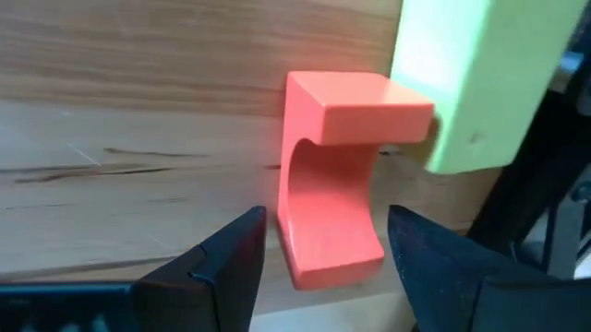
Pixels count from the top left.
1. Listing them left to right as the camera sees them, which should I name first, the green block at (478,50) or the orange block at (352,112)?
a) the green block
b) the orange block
b) the orange block
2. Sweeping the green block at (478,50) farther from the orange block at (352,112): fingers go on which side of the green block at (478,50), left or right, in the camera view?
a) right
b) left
b) left
